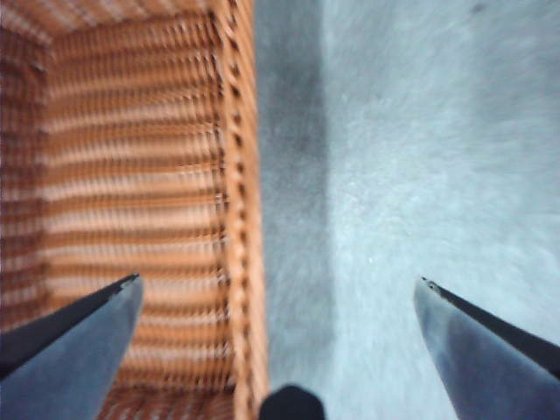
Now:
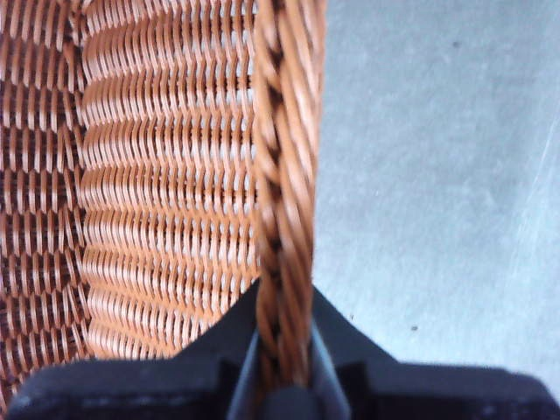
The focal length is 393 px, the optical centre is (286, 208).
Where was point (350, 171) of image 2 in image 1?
[324, 227]
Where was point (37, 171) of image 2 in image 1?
out of view
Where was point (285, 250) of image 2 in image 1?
moved
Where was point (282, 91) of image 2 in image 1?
moved
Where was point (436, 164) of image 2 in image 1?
[461, 210]
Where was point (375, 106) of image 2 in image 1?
[355, 117]
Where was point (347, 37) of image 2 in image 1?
out of view
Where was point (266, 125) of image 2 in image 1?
moved
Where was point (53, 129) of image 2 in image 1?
out of view
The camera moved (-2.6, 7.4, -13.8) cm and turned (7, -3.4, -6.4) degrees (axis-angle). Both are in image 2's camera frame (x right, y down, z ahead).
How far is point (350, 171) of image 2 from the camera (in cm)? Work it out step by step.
Same point in image 1: (324, 227)
Lens distortion: small
With the camera's turn undone = (324, 227) rotated by (-7, 3.4, 6.4) degrees = (343, 281)
Shift in y = 281 - 171 = 110 px
Pixels from centre = 281 - 208 = 73 px
Depth = (focal length * move down - pixels from centre * move ahead) / shift = (393 * 7.4 - 73 * (-13.8)) / 110 = (2908.2 - (-1007.4)) / 110 = 3915.6 / 110 = 35.6 cm
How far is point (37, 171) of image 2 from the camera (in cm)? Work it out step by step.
Same point in image 1: out of view, so can't triangulate
Depth by eye ~ 23.4 cm
